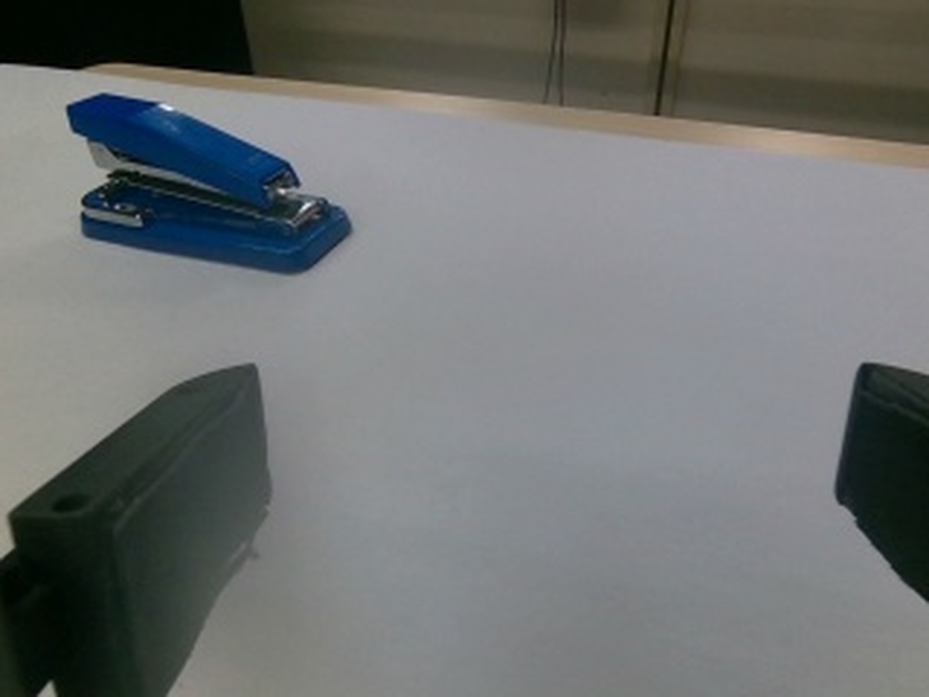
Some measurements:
Do you know how wide the blue stapler is?
[A] 22.2 centimetres [B] 11.3 centimetres [C] 43.5 centimetres [D] 5.8 centimetres
D
Work out how long the blue stapler is.
[A] 7.2 centimetres [B] 22.6 centimetres [C] 12.7 centimetres
C
